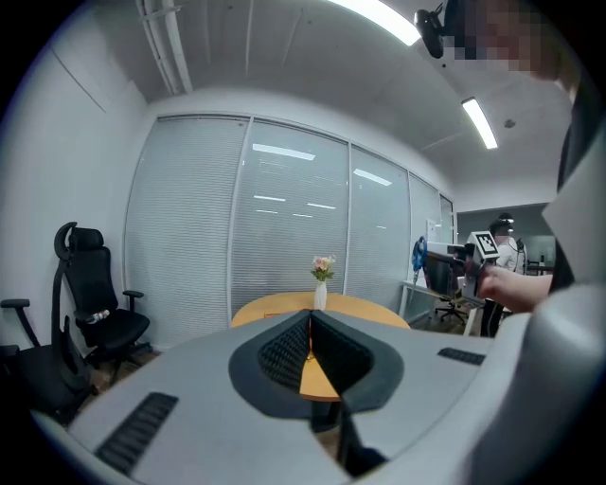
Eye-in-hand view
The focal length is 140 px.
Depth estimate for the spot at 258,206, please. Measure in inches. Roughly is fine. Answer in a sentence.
In this image, the depth of the spot at 258,206 is roughly 46 inches.
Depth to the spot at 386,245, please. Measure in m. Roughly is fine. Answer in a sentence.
The spot at 386,245 sits 1.62 meters from the camera.
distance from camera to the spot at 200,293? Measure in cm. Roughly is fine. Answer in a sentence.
The spot at 200,293 lies at roughly 102 centimeters from the camera.
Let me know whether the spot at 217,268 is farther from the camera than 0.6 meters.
Yes.
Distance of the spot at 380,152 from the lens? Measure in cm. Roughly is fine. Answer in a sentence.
The spot at 380,152 is at a depth of 164 centimeters.
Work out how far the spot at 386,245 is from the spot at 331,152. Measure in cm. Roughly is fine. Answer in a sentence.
The direct distance between the spot at 386,245 and the spot at 331,152 works out to 127 centimeters.
